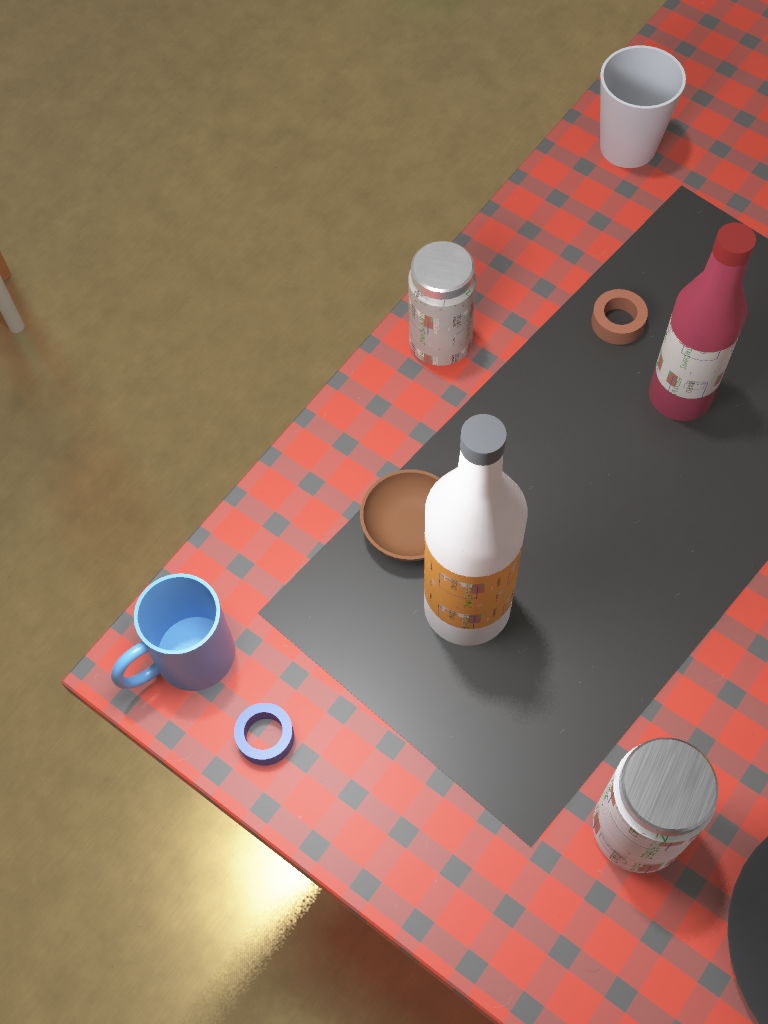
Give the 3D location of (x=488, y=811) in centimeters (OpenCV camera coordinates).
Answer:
(8.5, 24.3, 101.7)

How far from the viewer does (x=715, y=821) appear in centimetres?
100.9

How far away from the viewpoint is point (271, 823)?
101.6 centimetres

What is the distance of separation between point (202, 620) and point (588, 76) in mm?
1875

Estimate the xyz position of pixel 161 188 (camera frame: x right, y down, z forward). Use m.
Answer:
(-0.439, -0.639, 2.472)

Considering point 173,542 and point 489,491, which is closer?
point 489,491

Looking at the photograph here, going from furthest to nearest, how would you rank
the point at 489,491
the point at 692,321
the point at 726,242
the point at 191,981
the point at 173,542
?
the point at 173,542, the point at 191,981, the point at 692,321, the point at 726,242, the point at 489,491

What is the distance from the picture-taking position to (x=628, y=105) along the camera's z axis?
1.217 meters

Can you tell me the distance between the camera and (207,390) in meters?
2.262

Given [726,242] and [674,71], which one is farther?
[674,71]

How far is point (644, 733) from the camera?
3.419 ft

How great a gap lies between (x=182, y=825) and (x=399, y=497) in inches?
38.55

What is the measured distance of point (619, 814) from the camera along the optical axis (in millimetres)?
895

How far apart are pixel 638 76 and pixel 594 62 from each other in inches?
55.58

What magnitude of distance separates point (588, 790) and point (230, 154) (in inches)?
71.68

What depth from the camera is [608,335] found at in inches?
47.34

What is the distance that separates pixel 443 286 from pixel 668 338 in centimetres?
20.2

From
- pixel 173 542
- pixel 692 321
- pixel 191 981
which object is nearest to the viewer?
pixel 692 321

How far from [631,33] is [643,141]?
1520 mm

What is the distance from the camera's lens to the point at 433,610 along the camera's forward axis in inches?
41.21

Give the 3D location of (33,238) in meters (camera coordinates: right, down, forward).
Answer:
(-0.679, -0.530, 2.424)

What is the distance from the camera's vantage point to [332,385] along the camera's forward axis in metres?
1.199
